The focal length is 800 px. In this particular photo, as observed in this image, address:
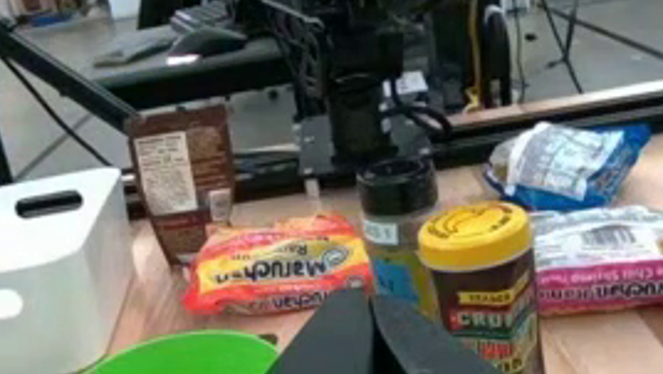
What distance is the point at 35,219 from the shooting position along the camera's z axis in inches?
26.12

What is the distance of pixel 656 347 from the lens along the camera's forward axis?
1.435 feet

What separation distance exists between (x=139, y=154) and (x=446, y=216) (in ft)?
1.095

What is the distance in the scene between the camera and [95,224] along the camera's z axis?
0.534m

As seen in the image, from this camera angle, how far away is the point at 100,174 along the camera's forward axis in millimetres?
660

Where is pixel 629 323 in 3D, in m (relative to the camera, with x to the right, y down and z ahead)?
(0.169, 0.078, 0.465)

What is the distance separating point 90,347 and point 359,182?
0.691 ft

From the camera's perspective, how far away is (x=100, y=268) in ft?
1.752

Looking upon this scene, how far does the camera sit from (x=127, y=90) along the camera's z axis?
124.5cm

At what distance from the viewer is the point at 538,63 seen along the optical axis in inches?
167.36

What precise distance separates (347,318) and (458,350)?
15mm

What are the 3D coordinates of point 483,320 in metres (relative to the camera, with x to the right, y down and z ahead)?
(0.065, 0.058, 0.349)

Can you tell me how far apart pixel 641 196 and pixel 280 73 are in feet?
2.365

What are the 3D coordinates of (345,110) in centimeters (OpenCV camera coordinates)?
(1.2, -7.0, 74.3)

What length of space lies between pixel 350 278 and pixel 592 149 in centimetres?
22.5

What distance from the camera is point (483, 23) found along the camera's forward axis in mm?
1777

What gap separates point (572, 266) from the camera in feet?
1.525

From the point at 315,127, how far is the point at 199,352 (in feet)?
1.449
